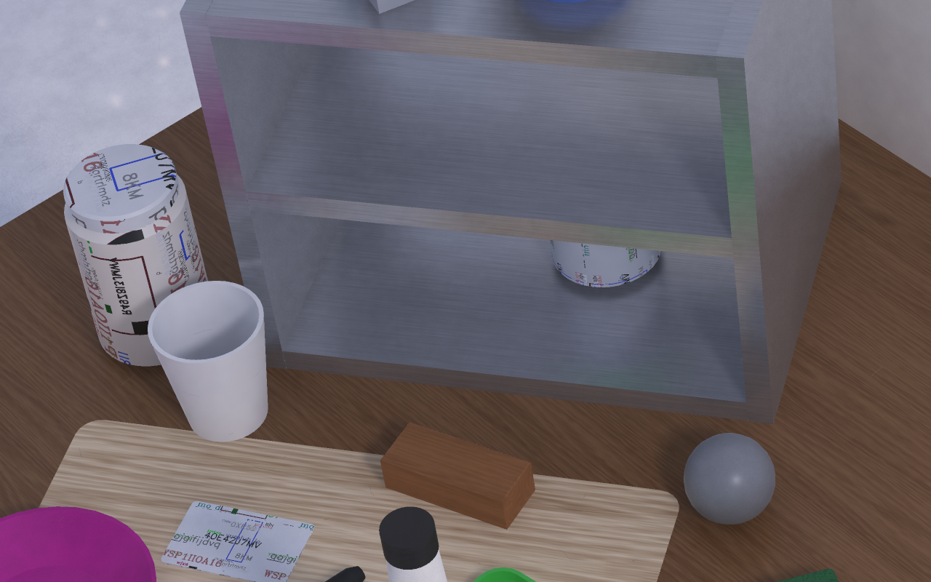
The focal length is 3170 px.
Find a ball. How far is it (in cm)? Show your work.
Pixel: (729, 479)
Opposite edges: (729, 433), (729, 524)
Span in the image = 524 - 433 = 91 px
True span ~ 5.6 cm
Depth = focal length * true span / span in the image = 3170 * 5.6 / 91 = 195.1 cm
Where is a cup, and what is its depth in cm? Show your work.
Pixel: (214, 356)
Opposite edges: (204, 282), (211, 440)
Span in the image = sqrt((211 - 204)**2 + (440 - 282)**2) = 158 px
True span ~ 10.4 cm
Depth = focal length * true span / span in the image = 3170 * 10.4 / 158 = 208.7 cm
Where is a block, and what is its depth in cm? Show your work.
Pixel: (458, 475)
Opposite edges: (387, 450), (528, 499)
Span in the image = sqrt((528 - 387)**2 + (499 - 450)**2) = 149 px
True span ~ 9.5 cm
Depth = focal length * true span / span in the image = 3170 * 9.5 / 149 = 202.1 cm
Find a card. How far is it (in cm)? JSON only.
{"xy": [237, 543], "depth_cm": 201.1}
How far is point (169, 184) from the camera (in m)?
2.061
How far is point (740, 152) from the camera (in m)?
1.874
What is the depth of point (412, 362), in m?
2.087
